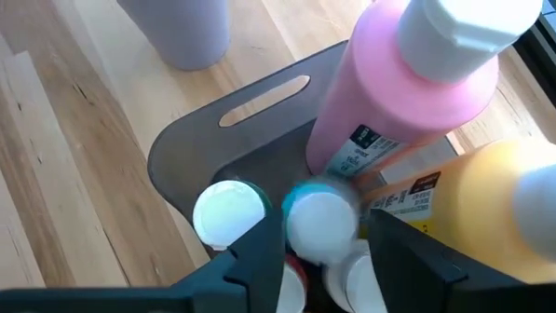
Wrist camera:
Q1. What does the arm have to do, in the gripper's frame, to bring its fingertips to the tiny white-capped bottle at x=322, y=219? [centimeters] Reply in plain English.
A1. 0.3 centimeters to the left, 0.3 centimeters down and 0.5 centimeters forward, gripper frame.

